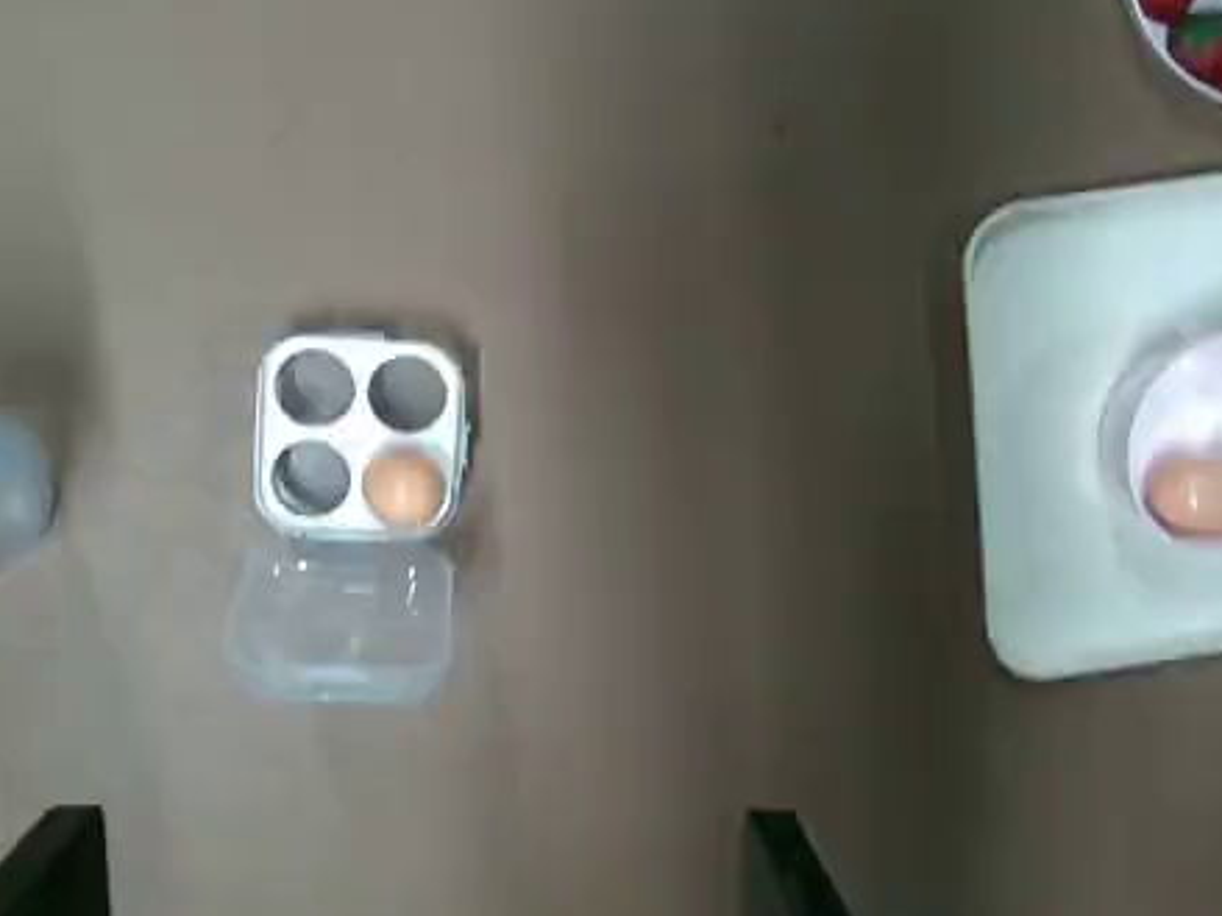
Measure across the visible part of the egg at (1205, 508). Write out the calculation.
Actual span ≈ 4.5 cm
Edges: (1205, 455), (1205, 538)
Span in the image = 538 - 455 = 83 px
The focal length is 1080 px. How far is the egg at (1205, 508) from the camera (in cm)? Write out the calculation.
Distance from the camera = focal length × actual span / span in the image = 1080 × 4.5 / 83 = 58.6 cm
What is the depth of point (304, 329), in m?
0.57
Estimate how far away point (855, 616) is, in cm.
60.8
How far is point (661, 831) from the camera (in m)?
0.62
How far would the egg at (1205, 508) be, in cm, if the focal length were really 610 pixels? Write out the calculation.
Distance from the camera = focal length × actual span / span in the image = 610 × 4.5 / 83 = 33.1 cm
